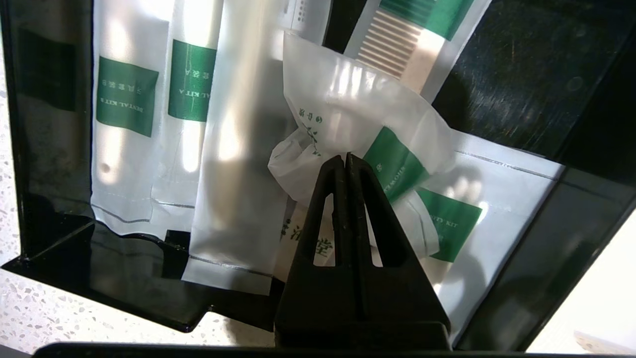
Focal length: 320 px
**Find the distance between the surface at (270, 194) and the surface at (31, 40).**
About 10.4 centimeters

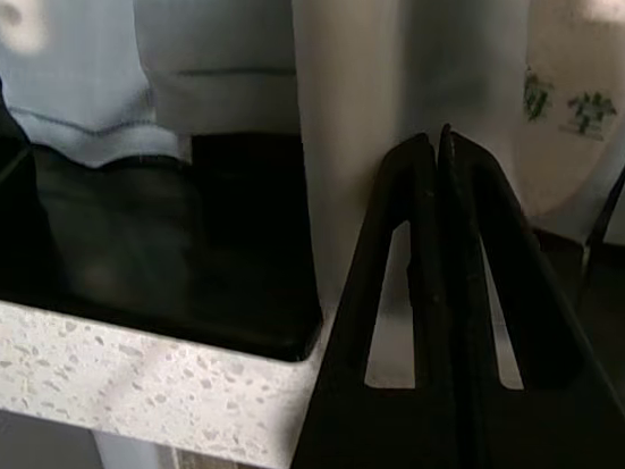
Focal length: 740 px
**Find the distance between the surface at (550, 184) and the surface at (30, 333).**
About 16.3 centimeters

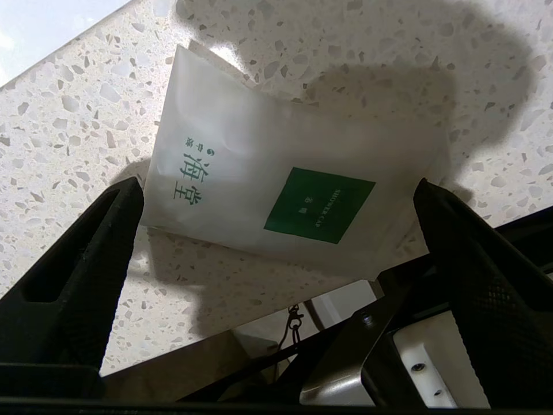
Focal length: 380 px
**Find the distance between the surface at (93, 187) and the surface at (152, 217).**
About 2.7 centimeters

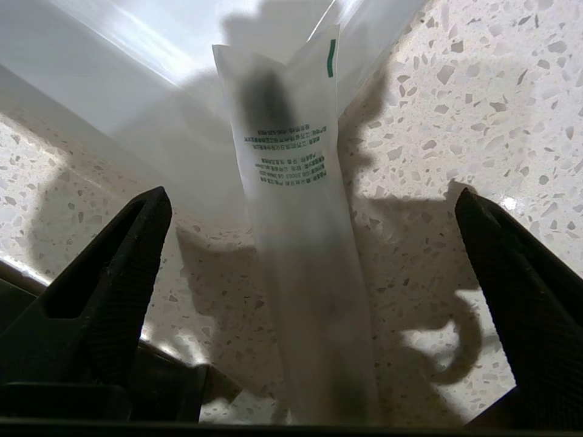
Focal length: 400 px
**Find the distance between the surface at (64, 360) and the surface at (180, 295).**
About 8.9 centimeters

